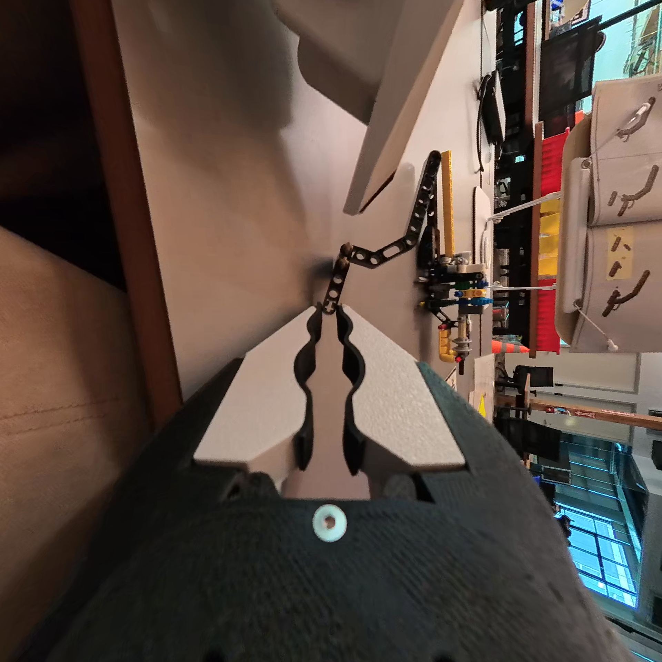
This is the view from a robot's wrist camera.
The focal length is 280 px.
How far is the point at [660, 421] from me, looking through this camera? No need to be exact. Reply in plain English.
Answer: Looking through the camera, the point at [660, 421] is about 481 centimetres away.
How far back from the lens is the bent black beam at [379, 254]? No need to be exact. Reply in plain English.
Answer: The z-distance from the camera to the bent black beam at [379, 254] is 15 centimetres.
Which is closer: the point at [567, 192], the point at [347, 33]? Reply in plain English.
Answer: When the point at [567, 192] and the point at [347, 33] are compared by distance to the camera, the closer is the point at [347, 33].
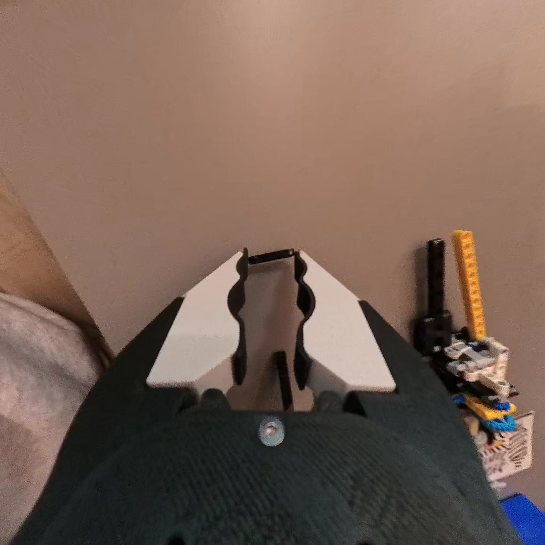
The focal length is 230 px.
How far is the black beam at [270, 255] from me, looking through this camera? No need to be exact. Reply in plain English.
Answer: Looking through the camera, the black beam at [270, 255] is about 16 centimetres away.
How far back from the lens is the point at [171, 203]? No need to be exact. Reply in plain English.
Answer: The z-distance from the camera to the point at [171, 203] is 15 centimetres.
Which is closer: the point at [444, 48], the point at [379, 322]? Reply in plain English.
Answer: When the point at [444, 48] and the point at [379, 322] are compared by distance to the camera, the closer is the point at [379, 322].
